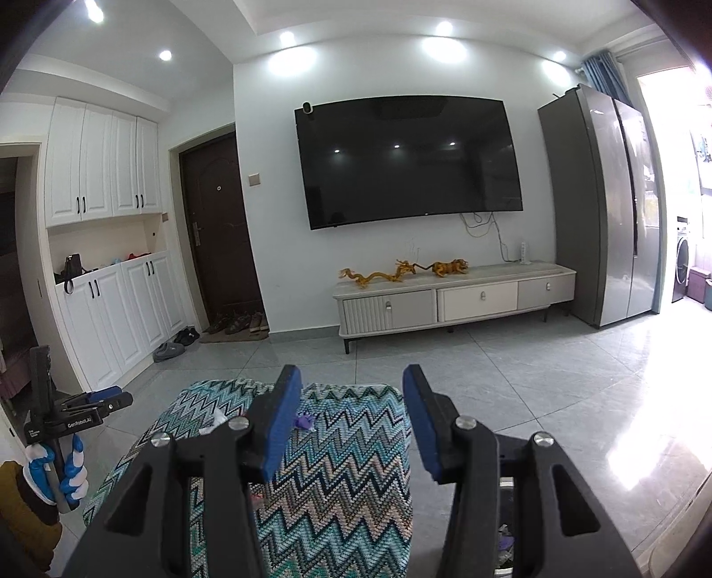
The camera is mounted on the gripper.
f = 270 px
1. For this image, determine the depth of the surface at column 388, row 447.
It's 43.2 cm away.
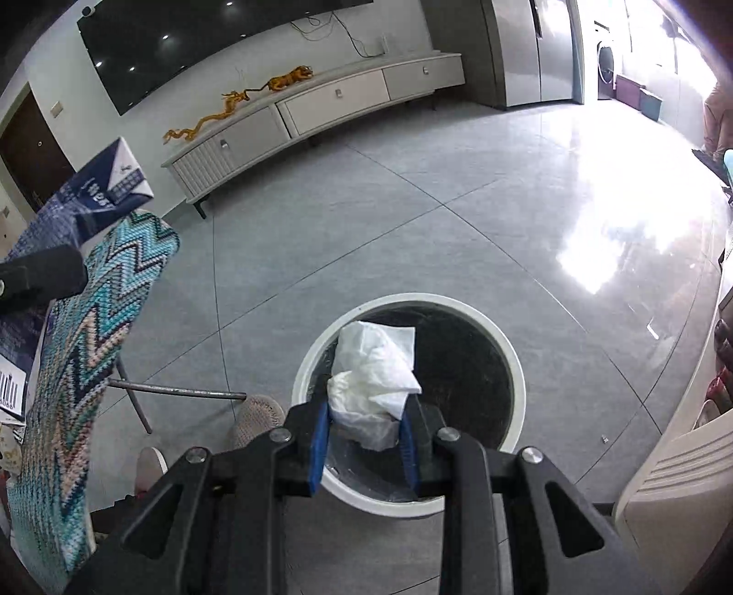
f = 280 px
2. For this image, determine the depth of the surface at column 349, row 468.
It's 29.3 cm away.
